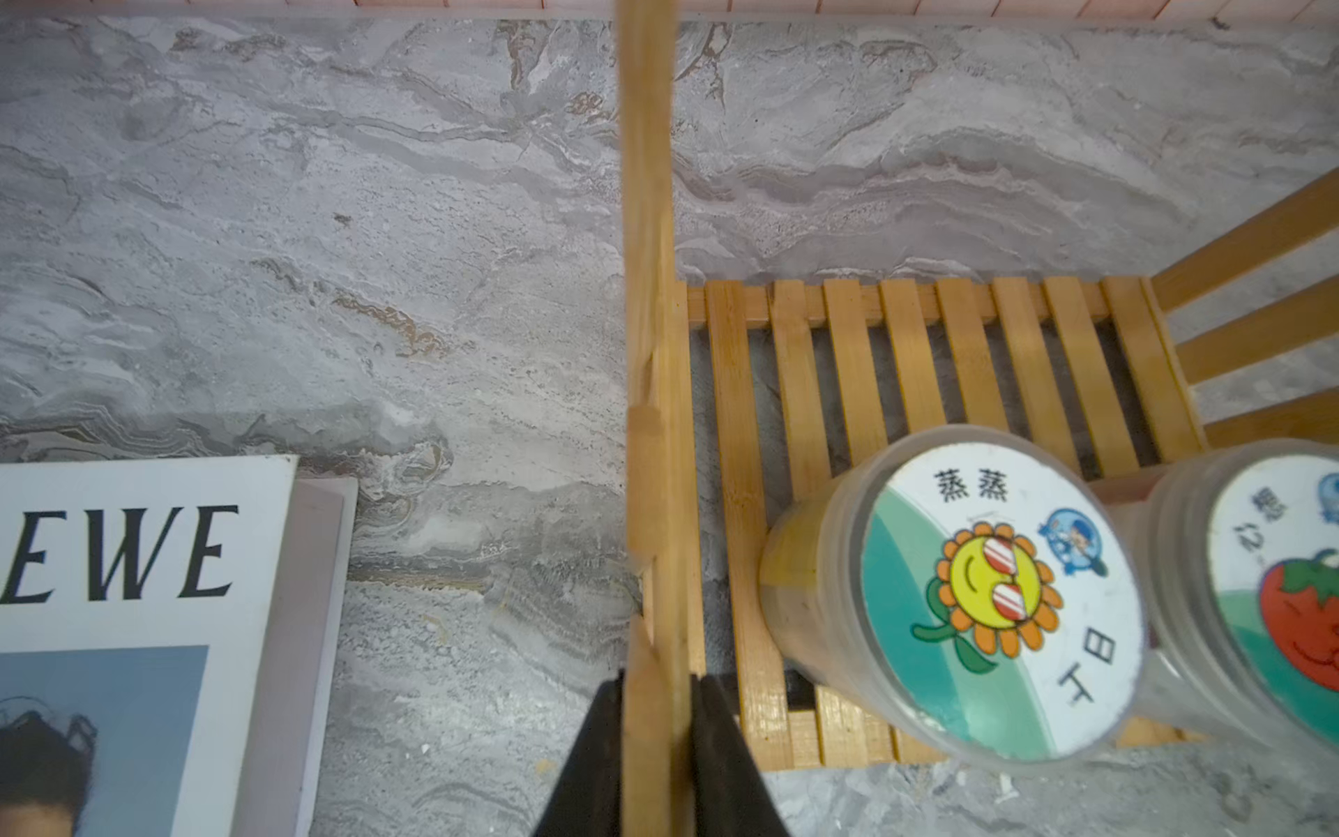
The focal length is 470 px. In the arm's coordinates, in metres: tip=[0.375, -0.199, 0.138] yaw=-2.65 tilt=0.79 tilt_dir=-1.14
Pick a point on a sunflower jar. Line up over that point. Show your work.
Sunflower jar: at (994, 617)
Spot straight below the gripper: (658, 693)
Offset right in the image ≈ 0.087 m
Offset up in the image ≈ 0.011 m
Image right, in the arm's axes = (cos(yaw), sin(yaw)) = (cos(-2.65), sin(-2.65)) = (-0.882, -0.472)
Image up, in the arm's axes = (-sin(yaw), cos(yaw)) = (0.472, -0.882)
Move = offset right · image right + offset up · image up = 0.087 · (-0.882, -0.472) + 0.011 · (0.472, -0.882) = (-0.072, -0.051) m
Target = tip + move = (0.375, -0.199) + (-0.072, -0.051) = (0.303, -0.250) m
Length of the move = √((-0.072)² + (-0.051)²) = 0.088 m
Lined up to begin with (within 0.02 m)? 0.088 ≥ 0.02, so no
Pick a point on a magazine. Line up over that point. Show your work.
Magazine: at (144, 580)
Spot straight below the gripper: (658, 693)
Offset right in the image ≈ -0.187 m
Offset up in the image ≈ 0.023 m
Image right, in the arm's axes = (cos(yaw), sin(yaw)) = (cos(-2.65), sin(-2.65)) = (-0.882, -0.472)
Image up, in the arm's axes = (-sin(yaw), cos(yaw)) = (0.472, -0.882)
Move = offset right · image right + offset up · image up = -0.187 · (-0.882, -0.472) + 0.023 · (0.472, -0.882) = (0.176, 0.068) m
Target = tip + move = (0.375, -0.199) + (0.176, 0.068) = (0.551, -0.131) m
Length of the move = √(0.176² + 0.068²) = 0.189 m
Lined up to begin with (within 0.02 m)? 0.189 ≥ 0.02, so no
